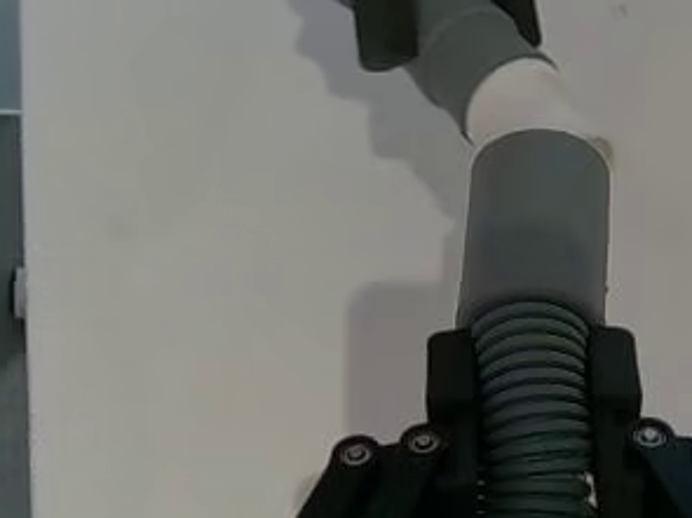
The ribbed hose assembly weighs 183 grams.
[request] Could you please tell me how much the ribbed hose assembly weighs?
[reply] 183 grams
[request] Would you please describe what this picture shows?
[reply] A ribbed dark hose with a smooth grey tube is held between black gripper jaws, with a white piece and another grey tube section beyond it, all over a pale surface.
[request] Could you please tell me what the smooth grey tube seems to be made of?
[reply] Plastic, it seems
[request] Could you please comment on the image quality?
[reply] Slightly soft and rather dim
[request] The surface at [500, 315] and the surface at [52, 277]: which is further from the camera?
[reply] the surface at [52, 277]
